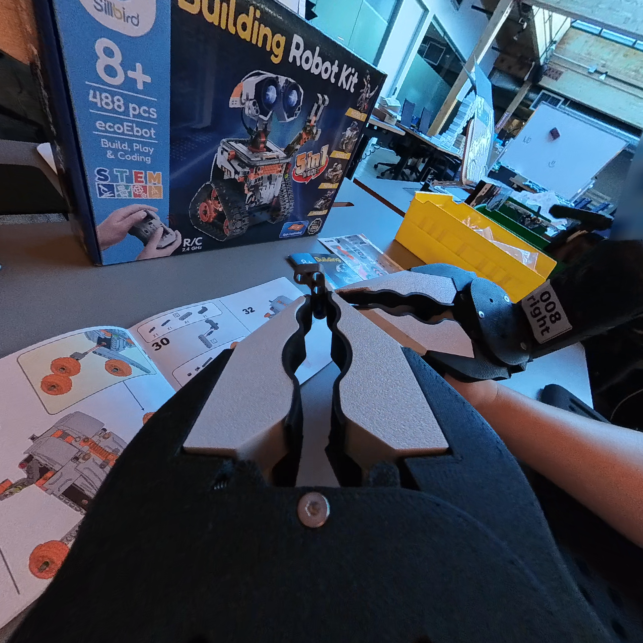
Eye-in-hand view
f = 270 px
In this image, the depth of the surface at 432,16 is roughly 484.4 centimetres.
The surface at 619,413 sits 96.1 centimetres from the camera.
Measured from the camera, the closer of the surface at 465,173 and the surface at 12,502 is the surface at 12,502.
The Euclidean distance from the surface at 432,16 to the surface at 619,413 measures 704.4 centimetres.
